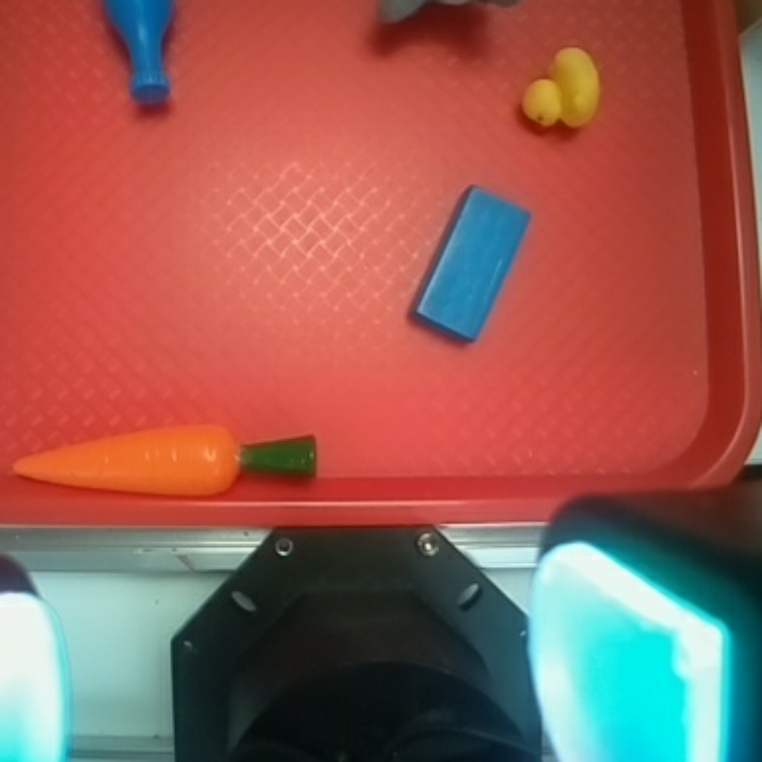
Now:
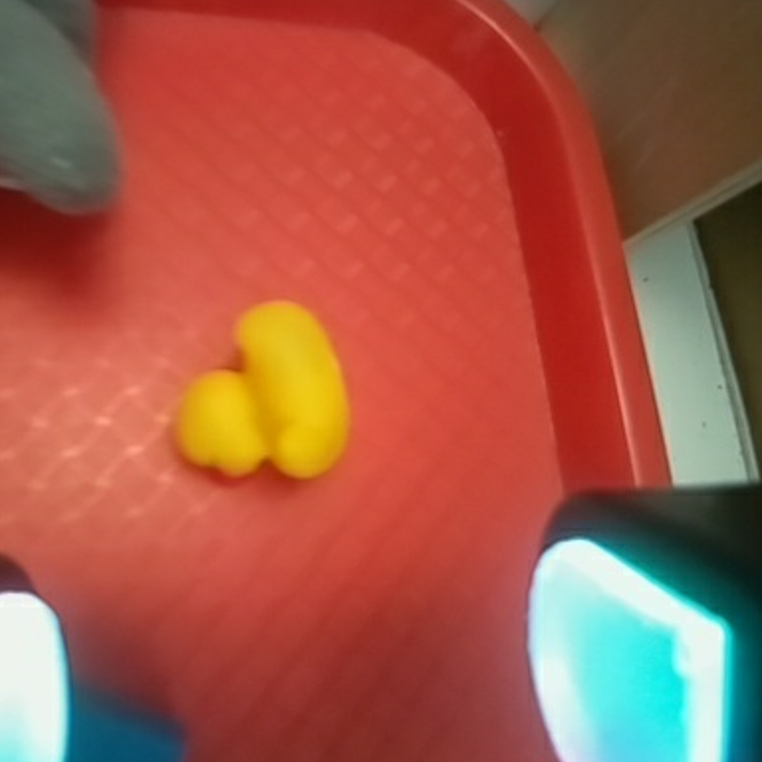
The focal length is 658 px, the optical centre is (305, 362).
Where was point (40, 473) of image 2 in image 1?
[463, 125]
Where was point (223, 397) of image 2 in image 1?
[545, 87]
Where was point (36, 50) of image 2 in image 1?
out of view
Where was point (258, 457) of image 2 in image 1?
[557, 116]
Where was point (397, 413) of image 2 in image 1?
[615, 112]
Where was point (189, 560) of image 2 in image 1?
[522, 165]
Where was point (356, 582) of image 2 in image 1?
[592, 183]
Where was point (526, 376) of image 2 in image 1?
[682, 100]
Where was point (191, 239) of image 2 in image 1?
[522, 28]
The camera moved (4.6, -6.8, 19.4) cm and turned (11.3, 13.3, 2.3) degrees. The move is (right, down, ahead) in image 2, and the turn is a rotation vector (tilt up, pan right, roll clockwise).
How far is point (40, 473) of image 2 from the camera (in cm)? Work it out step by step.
In image 1: (463, 125)
Lens distortion: small
Without the rotation = (463, 125) rotated by (-11.3, -13.3, -2.3) degrees = (297, 265)
Disparity in x = 297 − 40 = 257 px
Pixels from centre = 297 − 305 = -8 px
Depth = (focal length × move right − pixels from centre × move ahead) / disparity = (658 × 4.6 − (-8) × 19.4) / 257 = (3026.8 − (-155.2)) / 257 = 3182 / 257 = 12.4 cm
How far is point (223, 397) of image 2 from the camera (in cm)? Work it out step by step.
In image 1: (545, 87)
Lens distortion: small
Without the rotation = (545, 87) rotated by (-11.3, -13.3, -2.3) degrees = (366, 234)
Disparity in y = 234 − 397 = -163 px
Pixels from centre = 234 − 362 = -128 px
Depth = (focal length × move down − pixels from centre × move ahead) / disparity = (658 × (-6.8) − (-128) × 19.4) / (-163) = (-4474.4 − (-2483.2)) / (-163) = -1991.2 / (-163) = 12.2 cm
